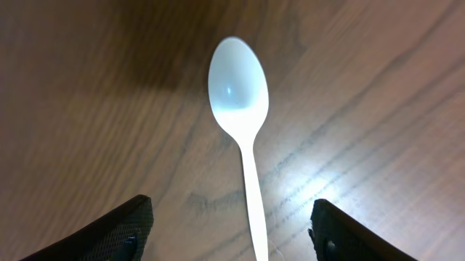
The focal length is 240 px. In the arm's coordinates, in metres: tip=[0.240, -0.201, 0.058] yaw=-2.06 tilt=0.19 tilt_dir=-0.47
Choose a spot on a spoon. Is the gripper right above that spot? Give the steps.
Spoon: at (237, 89)
Spot straight below the gripper: (231, 156)
Error right in the picture ≈ 0.004 m
Error up in the picture ≈ 0.046 m
Picture right, in the arm's axes = (cos(yaw), sin(yaw)) = (cos(-2.06), sin(-2.06)) = (-0.470, -0.883)
Picture up, in the arm's axes = (-sin(yaw), cos(yaw)) = (0.883, -0.470)
Move = error right · picture right + error up · picture up = 0.004 · (-0.470, -0.883) + 0.046 · (0.883, -0.470) = (0.039, -0.025) m
Goal = tip + move = (0.240, -0.201) + (0.039, -0.025) = (0.279, -0.226) m
Distance to move = √(0.039² + (-0.025)²) = 0.046 m
Lined up (within 0.02 m)? 0.046 ≥ 0.02, so no
